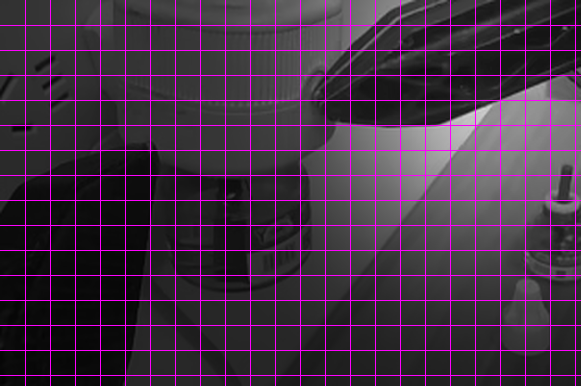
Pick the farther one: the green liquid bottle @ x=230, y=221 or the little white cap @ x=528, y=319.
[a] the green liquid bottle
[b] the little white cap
b
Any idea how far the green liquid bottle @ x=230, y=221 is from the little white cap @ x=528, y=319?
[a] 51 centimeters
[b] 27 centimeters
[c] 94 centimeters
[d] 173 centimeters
b
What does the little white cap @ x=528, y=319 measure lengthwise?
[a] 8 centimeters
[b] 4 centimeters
b
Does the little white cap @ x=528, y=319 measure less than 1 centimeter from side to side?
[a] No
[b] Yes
a
